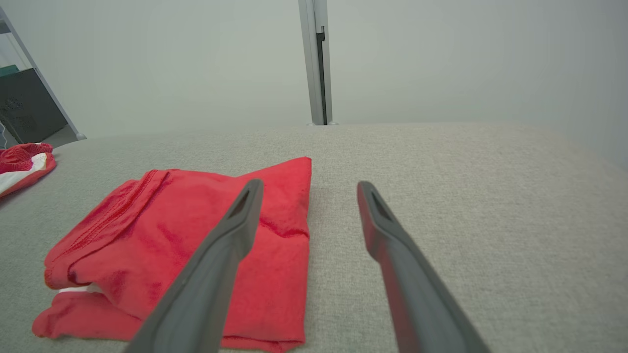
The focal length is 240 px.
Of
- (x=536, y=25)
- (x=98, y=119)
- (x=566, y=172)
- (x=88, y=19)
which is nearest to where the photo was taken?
(x=566, y=172)

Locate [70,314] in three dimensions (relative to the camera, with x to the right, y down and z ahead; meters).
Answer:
(-0.184, 0.108, 0.171)

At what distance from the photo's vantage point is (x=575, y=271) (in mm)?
171

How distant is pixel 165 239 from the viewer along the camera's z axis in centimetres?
20.2

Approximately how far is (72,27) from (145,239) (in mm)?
905

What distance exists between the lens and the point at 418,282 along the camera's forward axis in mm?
65

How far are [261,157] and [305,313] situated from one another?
0.23 m

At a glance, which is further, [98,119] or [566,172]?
[98,119]

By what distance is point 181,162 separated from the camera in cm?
35.8

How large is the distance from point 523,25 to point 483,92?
0.523 ft

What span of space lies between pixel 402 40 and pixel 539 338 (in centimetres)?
61.5

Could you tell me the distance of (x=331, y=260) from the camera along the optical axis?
19.8cm

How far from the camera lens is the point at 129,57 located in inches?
27.99

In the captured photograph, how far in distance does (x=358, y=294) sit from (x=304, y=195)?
9.0 cm

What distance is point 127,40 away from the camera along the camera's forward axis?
0.68 m

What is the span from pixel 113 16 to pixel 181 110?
302mm

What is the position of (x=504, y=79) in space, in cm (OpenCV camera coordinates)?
(48.0, -23.6, 58.2)

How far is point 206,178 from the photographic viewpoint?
25.9cm

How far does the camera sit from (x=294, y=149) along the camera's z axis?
35.7cm

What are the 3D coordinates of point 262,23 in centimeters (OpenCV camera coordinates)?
(-12.7, -38.1, 60.1)

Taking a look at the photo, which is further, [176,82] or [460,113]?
[176,82]

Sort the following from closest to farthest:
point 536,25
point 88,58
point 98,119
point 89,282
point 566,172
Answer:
point 89,282 < point 566,172 < point 536,25 < point 88,58 < point 98,119

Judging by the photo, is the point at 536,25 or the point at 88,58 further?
the point at 88,58
